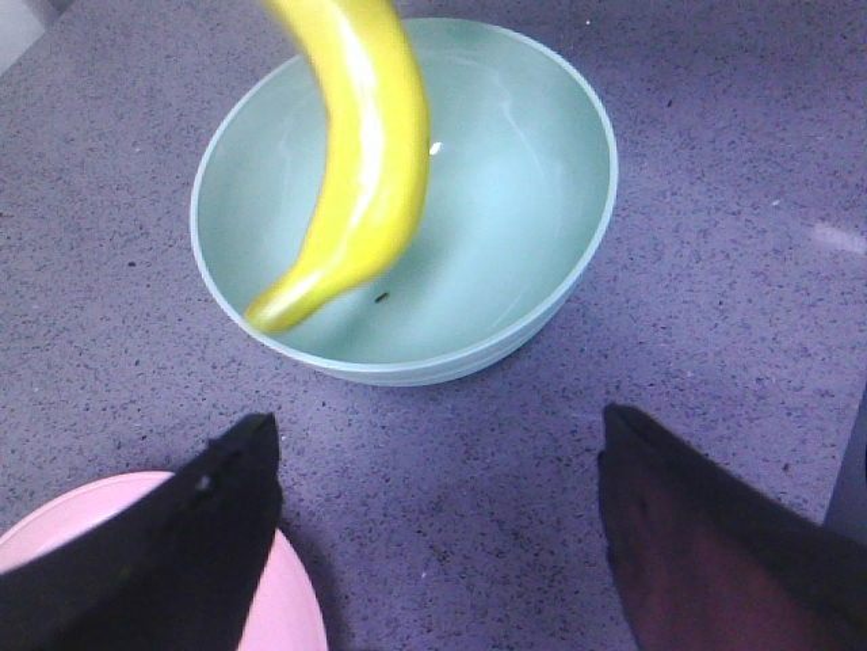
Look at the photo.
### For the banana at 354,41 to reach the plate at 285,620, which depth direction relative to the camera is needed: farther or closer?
farther

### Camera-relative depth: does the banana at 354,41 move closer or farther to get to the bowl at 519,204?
farther

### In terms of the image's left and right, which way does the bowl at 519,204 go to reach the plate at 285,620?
left

